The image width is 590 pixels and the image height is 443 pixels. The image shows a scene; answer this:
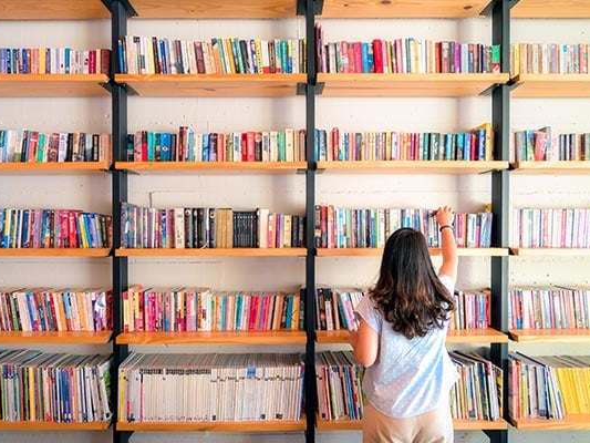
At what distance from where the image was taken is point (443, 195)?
223 cm

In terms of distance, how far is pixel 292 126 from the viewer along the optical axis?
7.36 feet

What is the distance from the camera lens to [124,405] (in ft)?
6.53

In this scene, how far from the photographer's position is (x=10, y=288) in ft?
7.27

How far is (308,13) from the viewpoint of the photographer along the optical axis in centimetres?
199

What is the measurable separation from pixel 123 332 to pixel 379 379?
1212mm

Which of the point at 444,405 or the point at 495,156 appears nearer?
the point at 444,405

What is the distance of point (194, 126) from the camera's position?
7.38 feet

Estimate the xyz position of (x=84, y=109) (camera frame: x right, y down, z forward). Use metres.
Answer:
(-1.10, -0.59, 2.25)

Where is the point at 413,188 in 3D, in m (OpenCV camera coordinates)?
(0.62, -0.17, 2.23)

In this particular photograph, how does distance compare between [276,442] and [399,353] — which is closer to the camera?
[399,353]

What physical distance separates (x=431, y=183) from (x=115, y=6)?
5.80 ft

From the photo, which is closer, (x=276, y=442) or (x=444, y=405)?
(x=444, y=405)

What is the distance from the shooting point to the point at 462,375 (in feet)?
6.58

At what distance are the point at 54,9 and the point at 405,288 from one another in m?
2.12

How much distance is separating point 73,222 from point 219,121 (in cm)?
86

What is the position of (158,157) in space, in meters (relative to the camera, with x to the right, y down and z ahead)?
(-0.65, -0.30, 2.05)

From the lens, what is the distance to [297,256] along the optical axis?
2197 millimetres

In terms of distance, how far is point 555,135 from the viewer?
6.75ft

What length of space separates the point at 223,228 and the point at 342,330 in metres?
0.74

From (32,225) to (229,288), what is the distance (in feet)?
3.23
